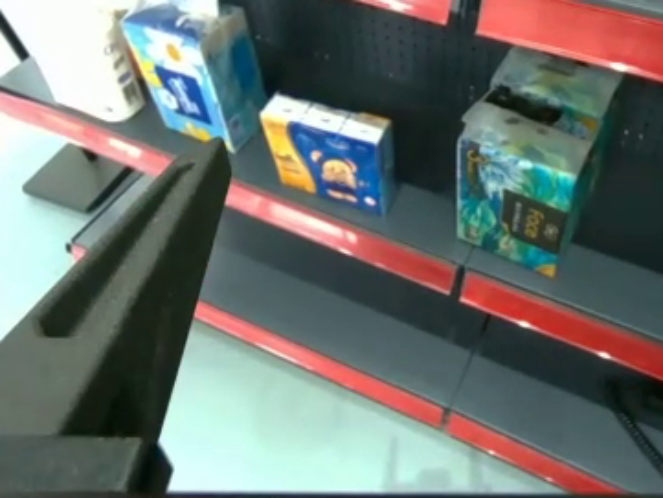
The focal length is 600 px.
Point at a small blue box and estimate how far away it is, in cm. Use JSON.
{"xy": [191, 46], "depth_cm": 73.7}
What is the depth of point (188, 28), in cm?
74.2
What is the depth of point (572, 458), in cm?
92.2
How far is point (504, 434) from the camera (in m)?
0.95
